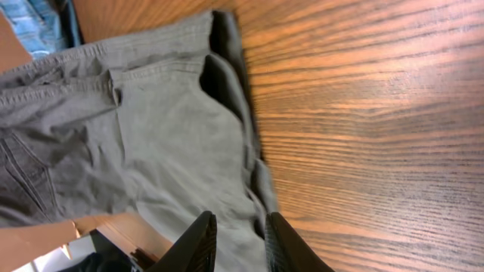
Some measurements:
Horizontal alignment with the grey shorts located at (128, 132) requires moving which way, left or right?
Hmm, left.

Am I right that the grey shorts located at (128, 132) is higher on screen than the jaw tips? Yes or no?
Yes.

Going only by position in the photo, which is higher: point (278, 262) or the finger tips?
In the photo, the finger tips appear higher than point (278, 262).

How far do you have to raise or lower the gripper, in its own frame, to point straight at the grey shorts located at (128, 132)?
It's 3.5in down in the gripper's frame.

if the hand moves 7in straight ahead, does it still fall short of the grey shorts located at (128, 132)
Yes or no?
yes

